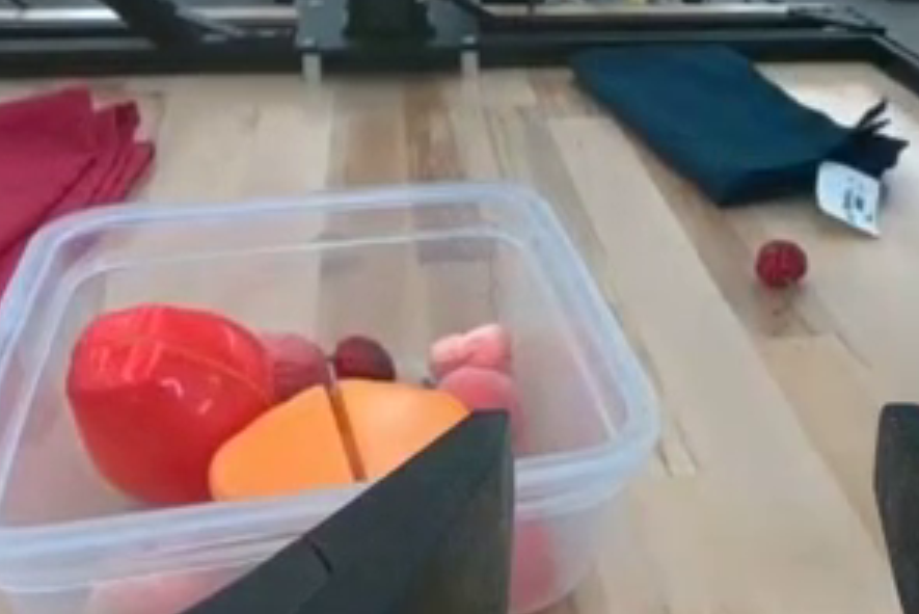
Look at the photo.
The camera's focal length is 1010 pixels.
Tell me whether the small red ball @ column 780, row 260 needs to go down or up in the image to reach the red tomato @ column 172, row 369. Down
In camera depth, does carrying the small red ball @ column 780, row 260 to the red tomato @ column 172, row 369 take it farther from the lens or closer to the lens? Closer
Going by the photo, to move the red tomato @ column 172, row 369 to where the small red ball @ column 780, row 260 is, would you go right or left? Right
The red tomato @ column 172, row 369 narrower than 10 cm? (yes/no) Yes
